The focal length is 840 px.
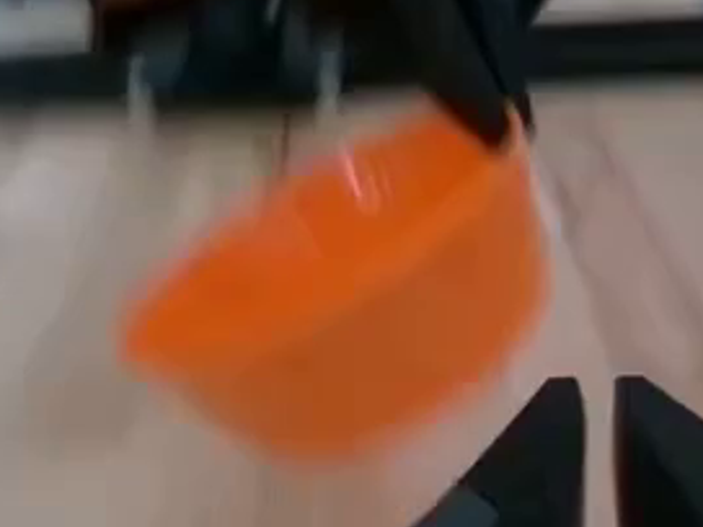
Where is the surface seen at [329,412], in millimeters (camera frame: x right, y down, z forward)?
(-4, 31, 181)

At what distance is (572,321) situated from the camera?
1.121 feet

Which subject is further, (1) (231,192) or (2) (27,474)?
(1) (231,192)

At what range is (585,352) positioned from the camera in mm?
326

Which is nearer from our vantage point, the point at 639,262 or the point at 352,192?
the point at 352,192

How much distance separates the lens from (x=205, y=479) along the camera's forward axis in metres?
0.296

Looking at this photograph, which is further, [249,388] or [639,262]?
[639,262]

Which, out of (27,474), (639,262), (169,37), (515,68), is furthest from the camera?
(639,262)

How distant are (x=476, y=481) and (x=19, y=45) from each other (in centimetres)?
57.3

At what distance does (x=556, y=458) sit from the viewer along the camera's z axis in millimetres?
77

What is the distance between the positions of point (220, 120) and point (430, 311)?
0.364 m

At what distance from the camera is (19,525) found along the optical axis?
0.290 metres

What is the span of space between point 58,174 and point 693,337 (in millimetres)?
335

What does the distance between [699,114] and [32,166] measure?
380 mm

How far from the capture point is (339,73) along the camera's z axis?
526 millimetres

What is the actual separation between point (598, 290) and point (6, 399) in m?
0.236

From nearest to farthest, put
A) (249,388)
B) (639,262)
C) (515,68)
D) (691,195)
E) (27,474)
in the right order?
(249,388)
(515,68)
(27,474)
(639,262)
(691,195)

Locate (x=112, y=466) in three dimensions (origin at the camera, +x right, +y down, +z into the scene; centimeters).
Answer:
(-7.9, 7.0, 30.7)

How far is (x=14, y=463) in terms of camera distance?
31.2 centimetres

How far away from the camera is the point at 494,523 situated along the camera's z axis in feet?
0.216

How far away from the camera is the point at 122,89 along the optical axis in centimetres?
54.0

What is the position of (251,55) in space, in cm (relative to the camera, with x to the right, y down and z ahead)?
(-5.5, -12.2, 51.7)

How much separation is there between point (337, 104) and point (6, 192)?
7.18 inches
